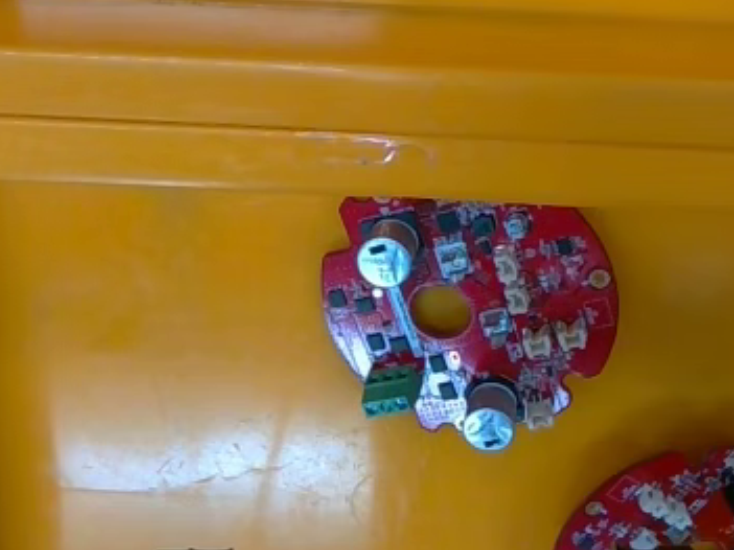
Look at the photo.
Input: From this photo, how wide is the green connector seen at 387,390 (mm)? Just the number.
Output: 17
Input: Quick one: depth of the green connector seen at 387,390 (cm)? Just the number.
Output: 26
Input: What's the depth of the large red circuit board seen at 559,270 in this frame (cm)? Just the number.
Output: 25
